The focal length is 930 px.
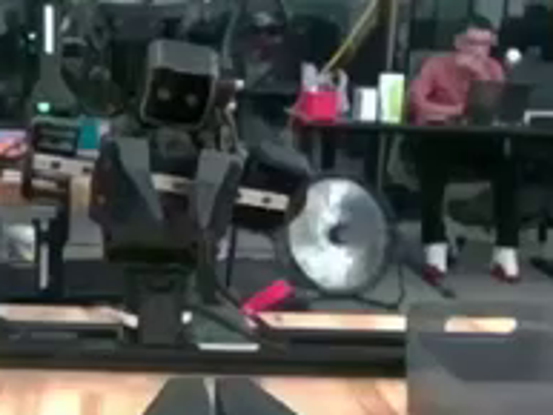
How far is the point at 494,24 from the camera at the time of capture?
187.52 inches

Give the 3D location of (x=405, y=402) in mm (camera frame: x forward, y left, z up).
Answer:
(720, -95, -148)

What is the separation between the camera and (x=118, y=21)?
0.626m

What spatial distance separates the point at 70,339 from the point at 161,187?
221 millimetres

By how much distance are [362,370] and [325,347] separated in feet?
0.128

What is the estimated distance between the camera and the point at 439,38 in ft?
15.514

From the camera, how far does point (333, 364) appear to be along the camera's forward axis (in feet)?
2.554

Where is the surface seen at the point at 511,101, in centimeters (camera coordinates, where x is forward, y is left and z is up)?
(461.6, -107.7, 48.9)

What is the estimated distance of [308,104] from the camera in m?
4.409

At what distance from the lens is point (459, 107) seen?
4.546 metres

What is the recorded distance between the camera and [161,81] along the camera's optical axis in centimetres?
59.3

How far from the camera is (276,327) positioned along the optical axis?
0.837 metres

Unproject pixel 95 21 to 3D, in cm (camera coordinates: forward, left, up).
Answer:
(63.4, 12.4, 12.7)

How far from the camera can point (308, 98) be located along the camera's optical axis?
4.422m
